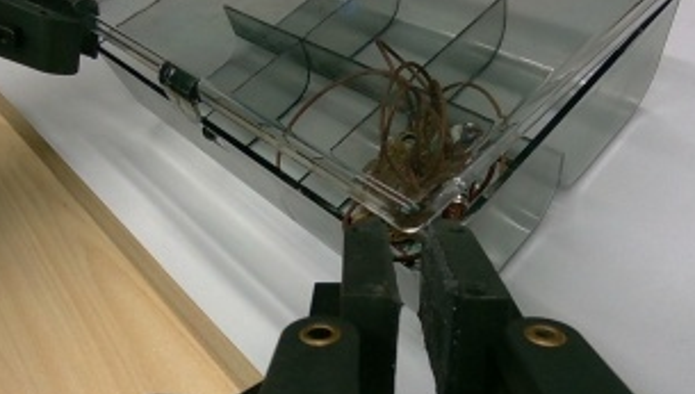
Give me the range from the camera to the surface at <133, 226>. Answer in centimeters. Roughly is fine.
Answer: Approximately 21cm
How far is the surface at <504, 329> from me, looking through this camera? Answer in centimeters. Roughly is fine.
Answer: Approximately 7cm
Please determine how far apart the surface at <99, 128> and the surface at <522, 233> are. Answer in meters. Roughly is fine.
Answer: Approximately 0.22m
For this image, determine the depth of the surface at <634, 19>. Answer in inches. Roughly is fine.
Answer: Approximately 5in
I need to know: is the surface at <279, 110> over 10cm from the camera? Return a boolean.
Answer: True
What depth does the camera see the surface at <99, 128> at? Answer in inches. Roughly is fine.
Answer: Approximately 10in
